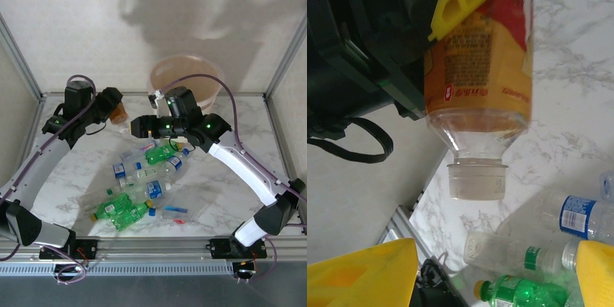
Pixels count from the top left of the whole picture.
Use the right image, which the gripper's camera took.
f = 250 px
Operator: The green bottle near column 521, row 295, left of the hand or right of it? Use a full sentence.
Robot: With respect to the fingers, the green bottle near column 521, row 295 is located on the right.
Operator: Gripper needs to face the held bottle near column 477, row 64. What's the shift across and up/down? Use a full sentence.
Robot: Lining up the fingers on the held bottle near column 477, row 64 means moving them 0.9 cm left and 6.2 cm up.
Operator: Suppose you drive the end effector forward by 10 cm. Would you still come up short of the held bottle near column 477, row 64? Answer yes or no.
Robot: No
Operator: Along the approach direction, how far must the gripper still advance to reach the green bottle near column 521, row 295? Use a full sentence.
Robot: The forward distance from the fingertips along the approach axis to the green bottle near column 521, row 295 is 17.5 cm.
Operator: How far should the fingers shift up or down, in the wrist frame, to be in line with the green bottle near column 521, row 295? Use a full sentence.
Robot: To line the gripper up with the green bottle near column 521, row 295 in its own frame, it must move 26.1 cm down.
